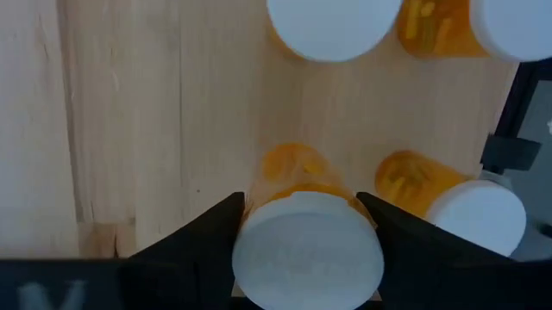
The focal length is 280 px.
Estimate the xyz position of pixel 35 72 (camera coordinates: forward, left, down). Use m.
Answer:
(0.191, 0.167, -0.059)

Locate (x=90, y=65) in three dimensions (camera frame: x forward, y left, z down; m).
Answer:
(0.193, 0.131, -0.065)

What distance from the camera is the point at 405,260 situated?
0.236 feet

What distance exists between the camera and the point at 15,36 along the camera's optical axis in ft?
0.601

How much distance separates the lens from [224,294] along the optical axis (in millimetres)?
79

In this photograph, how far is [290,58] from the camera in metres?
0.164

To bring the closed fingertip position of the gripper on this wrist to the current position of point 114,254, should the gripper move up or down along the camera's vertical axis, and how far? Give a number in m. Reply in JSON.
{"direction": "down", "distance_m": 0.065}

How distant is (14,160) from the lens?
207 millimetres

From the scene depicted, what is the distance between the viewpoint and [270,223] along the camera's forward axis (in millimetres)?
76

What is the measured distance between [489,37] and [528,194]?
8.97 inches

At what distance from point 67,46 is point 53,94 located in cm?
3.5

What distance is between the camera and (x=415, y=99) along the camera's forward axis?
18.0 cm

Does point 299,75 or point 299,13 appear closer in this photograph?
point 299,13

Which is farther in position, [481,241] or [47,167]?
[47,167]

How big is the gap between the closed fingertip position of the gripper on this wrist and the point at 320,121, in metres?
0.082

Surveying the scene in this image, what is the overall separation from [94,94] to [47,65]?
0.110ft

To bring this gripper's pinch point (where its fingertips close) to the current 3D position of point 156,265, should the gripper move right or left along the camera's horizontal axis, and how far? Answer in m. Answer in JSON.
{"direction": "left", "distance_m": 0.028}

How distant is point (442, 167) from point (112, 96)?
0.227m

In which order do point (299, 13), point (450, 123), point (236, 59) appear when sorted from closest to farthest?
1. point (299, 13)
2. point (236, 59)
3. point (450, 123)

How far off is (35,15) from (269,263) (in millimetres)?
223

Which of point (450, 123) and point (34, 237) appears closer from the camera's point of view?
point (450, 123)

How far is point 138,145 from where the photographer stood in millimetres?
213

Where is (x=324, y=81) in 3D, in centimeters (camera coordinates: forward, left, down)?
(17.1, -2.9, -4.7)

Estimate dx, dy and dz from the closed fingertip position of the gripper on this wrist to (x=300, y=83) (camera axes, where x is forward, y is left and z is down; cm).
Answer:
(5.9, -0.4, -6.4)

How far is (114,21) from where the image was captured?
0.186m

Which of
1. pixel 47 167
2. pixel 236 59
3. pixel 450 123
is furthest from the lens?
pixel 47 167

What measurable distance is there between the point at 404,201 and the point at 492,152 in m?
0.126
